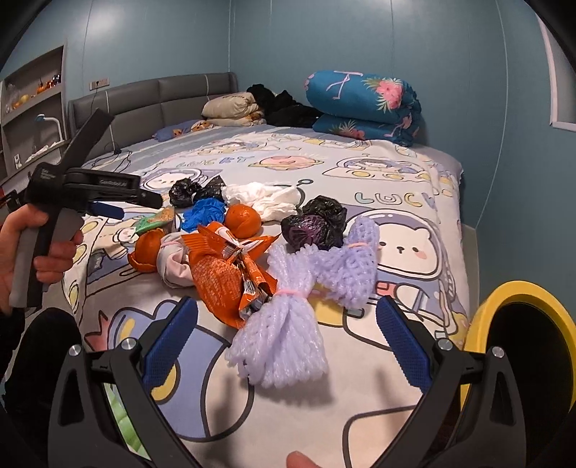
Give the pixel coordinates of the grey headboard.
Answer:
(151, 97)

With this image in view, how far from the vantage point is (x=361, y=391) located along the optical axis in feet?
0.394

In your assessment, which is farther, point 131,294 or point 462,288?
point 462,288

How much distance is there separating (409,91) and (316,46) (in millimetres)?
991

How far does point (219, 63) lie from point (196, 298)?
2.753 m

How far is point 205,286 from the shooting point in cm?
14.0

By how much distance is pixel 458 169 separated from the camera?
1.003 m

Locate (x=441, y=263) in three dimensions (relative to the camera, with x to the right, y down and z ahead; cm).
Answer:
(21.8, 4.2, 25.8)

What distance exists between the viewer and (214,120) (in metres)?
1.818

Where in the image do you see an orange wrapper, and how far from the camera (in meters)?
[223,273], 0.155 meters

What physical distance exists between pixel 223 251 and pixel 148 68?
235.3cm

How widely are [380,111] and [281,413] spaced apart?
1.213 m

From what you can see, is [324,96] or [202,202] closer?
[202,202]

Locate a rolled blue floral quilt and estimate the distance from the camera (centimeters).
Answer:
(364, 104), 97.2 centimeters

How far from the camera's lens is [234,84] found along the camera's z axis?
2063 mm

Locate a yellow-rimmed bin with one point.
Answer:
(521, 324)

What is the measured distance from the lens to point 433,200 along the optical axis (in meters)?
0.395

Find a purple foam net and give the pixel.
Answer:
(284, 341)

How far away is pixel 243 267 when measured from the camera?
0.188 metres

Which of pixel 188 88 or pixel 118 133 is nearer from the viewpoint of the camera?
pixel 118 133

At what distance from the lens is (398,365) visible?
5.31 inches

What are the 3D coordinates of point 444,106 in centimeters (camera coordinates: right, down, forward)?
(106.0, -86.5, 102.3)
